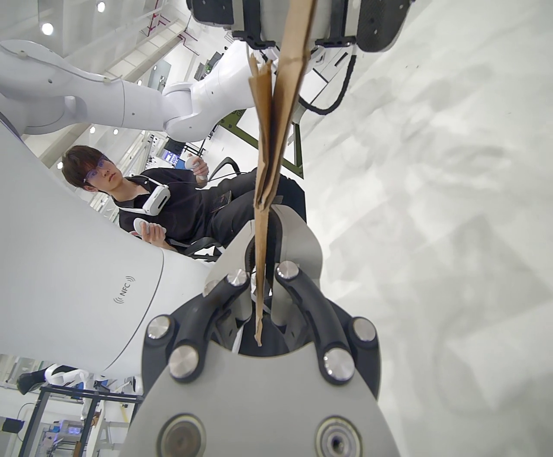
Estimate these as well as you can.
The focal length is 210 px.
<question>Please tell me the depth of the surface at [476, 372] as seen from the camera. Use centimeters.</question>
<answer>13.4 centimeters.</answer>
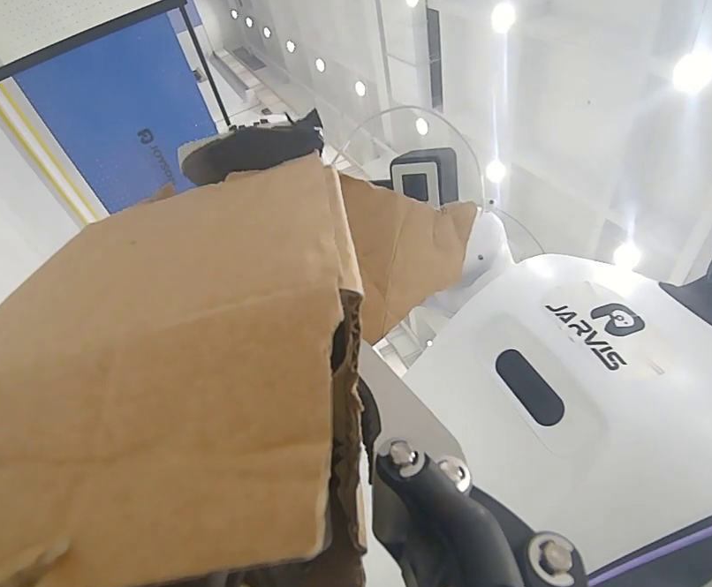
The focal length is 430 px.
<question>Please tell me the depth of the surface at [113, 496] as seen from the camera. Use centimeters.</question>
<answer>6.0 centimeters.</answer>
